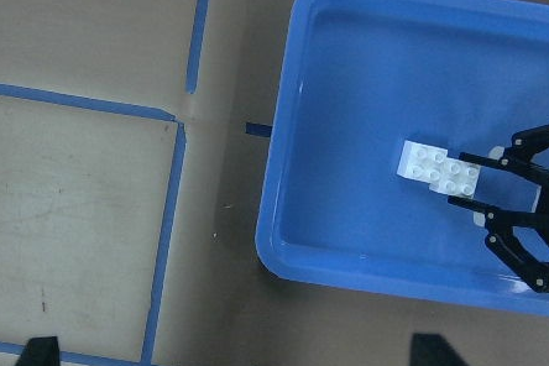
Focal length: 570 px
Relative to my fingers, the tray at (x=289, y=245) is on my right.
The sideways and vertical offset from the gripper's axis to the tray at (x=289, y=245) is 7.5 centimetres to the right and 8.1 centimetres down.
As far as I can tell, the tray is 52.4 centimetres from the camera.
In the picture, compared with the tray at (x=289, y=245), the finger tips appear lower.
